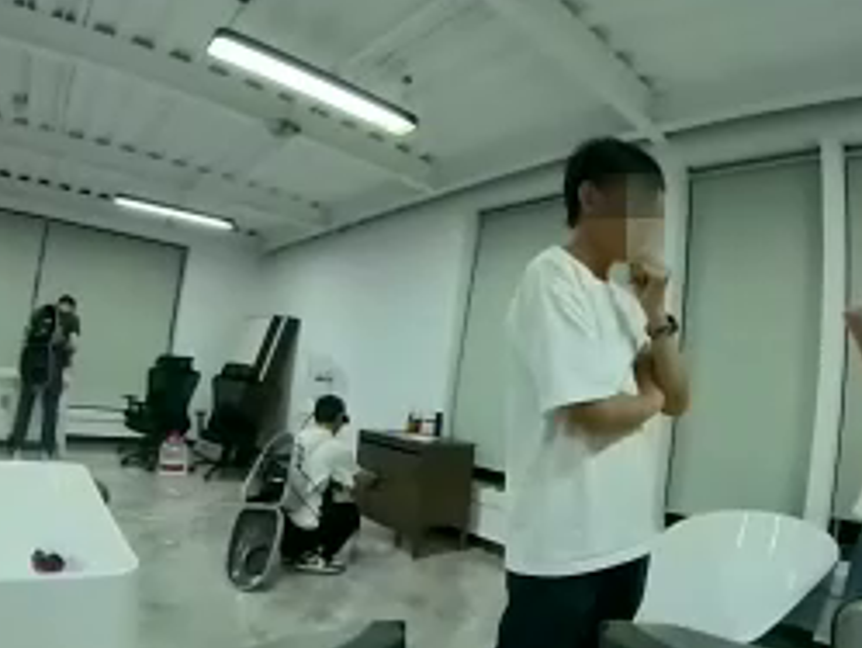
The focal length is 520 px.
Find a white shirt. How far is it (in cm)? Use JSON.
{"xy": [576, 448], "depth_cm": 94.4}
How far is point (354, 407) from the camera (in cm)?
460.0
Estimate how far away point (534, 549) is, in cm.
94.5
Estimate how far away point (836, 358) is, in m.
2.258
